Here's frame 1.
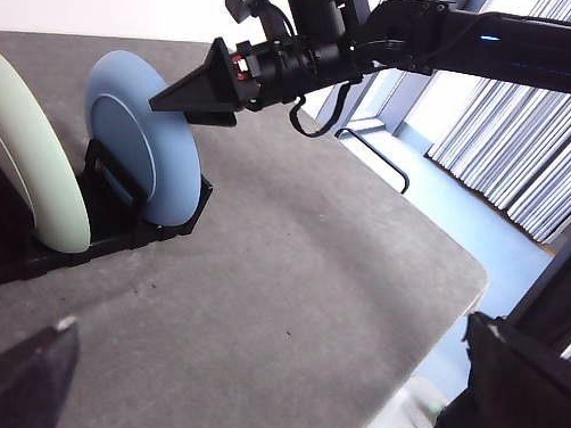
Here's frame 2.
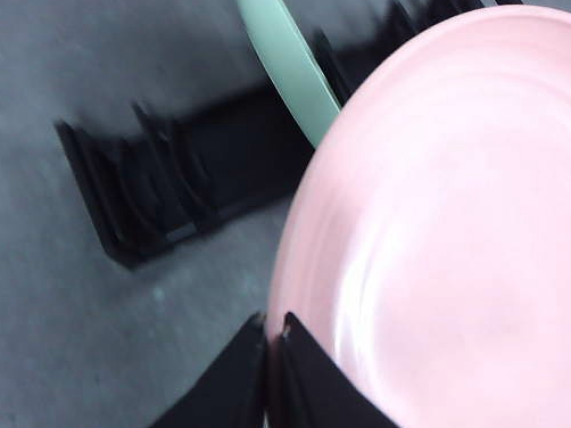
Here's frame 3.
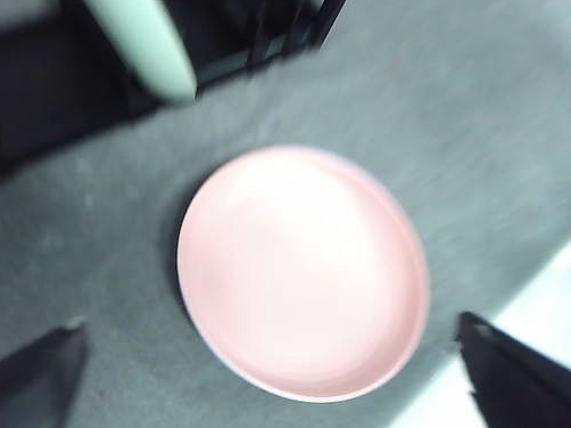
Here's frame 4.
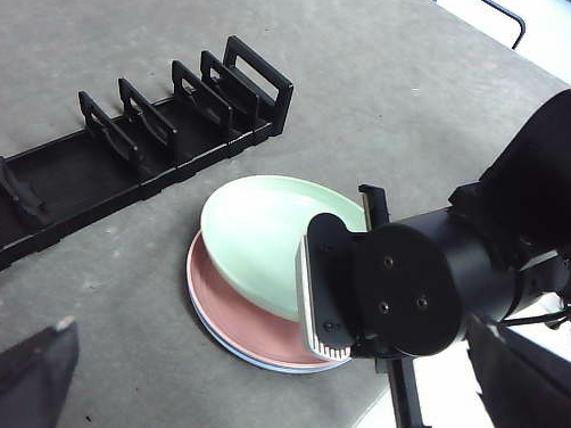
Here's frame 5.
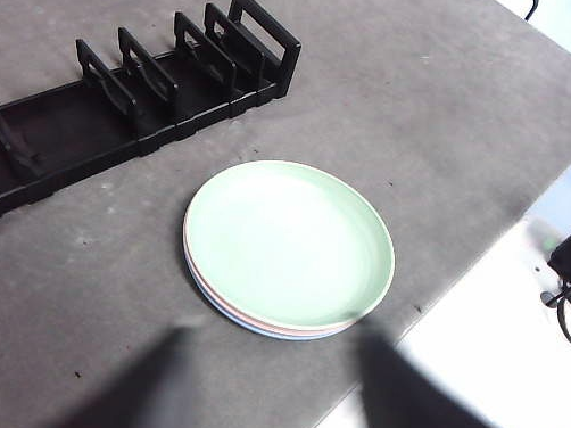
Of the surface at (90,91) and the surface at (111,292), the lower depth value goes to the surface at (111,292).
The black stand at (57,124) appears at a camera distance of 542 mm.
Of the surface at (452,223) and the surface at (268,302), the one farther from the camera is the surface at (452,223).
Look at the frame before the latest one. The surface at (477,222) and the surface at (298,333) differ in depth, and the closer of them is the surface at (477,222).
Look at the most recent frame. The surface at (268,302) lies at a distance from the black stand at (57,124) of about 294 mm.
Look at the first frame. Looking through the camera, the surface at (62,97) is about 750 mm away.
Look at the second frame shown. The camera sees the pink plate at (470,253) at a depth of 163 mm.
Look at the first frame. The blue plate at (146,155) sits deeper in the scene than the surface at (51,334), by 399 mm.
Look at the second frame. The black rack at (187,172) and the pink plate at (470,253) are 335 mm apart.
